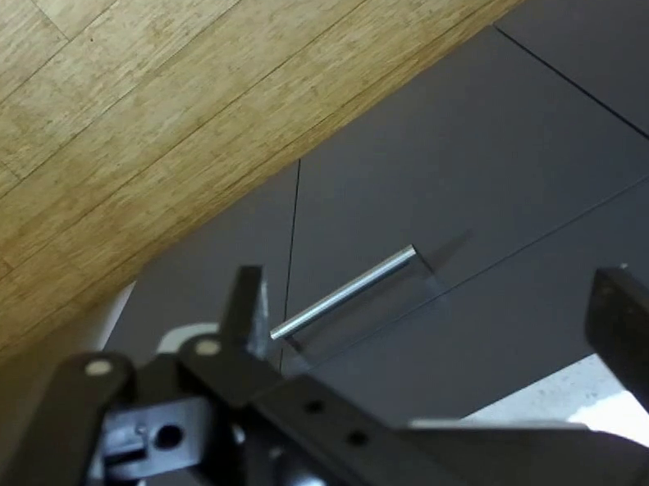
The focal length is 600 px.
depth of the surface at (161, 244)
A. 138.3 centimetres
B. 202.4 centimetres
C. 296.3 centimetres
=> A
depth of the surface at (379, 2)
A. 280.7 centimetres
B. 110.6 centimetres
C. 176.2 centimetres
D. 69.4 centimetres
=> B
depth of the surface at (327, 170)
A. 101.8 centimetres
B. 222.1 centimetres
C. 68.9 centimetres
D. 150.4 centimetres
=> A
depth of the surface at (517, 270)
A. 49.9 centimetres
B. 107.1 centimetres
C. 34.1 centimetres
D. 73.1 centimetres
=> A
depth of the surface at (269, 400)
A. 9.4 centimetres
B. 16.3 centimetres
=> A
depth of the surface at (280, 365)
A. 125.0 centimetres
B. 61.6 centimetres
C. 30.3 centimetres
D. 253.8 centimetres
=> B
